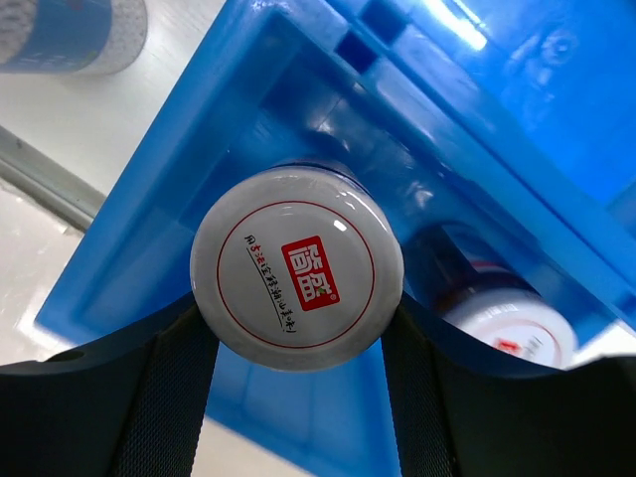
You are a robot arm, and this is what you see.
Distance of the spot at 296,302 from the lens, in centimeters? Relative to the camera, the spot at 296,302 sits at a depth of 10.9cm.
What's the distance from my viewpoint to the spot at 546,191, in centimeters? The spot at 546,191 appears at a camera distance of 12.6cm.
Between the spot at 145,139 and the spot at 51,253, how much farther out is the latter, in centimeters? The spot at 51,253 is more remote from the camera than the spot at 145,139 by 13.3cm.
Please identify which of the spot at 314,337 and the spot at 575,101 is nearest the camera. Comparing the spot at 314,337 and the spot at 575,101, the smaller distance from the camera belongs to the spot at 314,337.
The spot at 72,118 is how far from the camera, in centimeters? The spot at 72,118 sits 22.2cm from the camera.
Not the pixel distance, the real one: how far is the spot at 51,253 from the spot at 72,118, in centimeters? The distance separating the spot at 51,253 and the spot at 72,118 is roughly 8.9cm.
